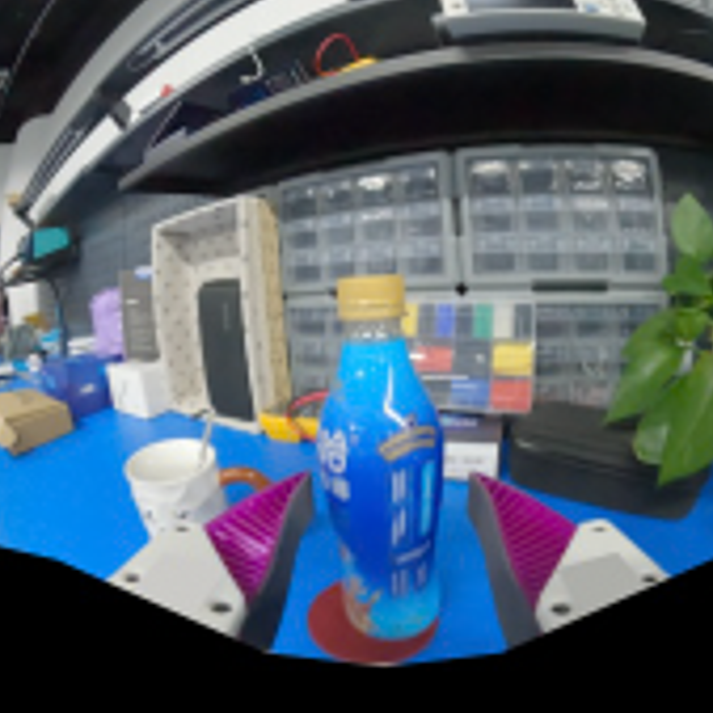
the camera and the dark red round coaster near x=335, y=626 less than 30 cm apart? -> yes
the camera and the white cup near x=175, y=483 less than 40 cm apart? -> yes
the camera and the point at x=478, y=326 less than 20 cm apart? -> no
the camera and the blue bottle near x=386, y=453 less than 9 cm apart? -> no
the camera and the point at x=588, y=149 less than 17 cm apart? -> no
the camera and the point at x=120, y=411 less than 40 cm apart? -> no
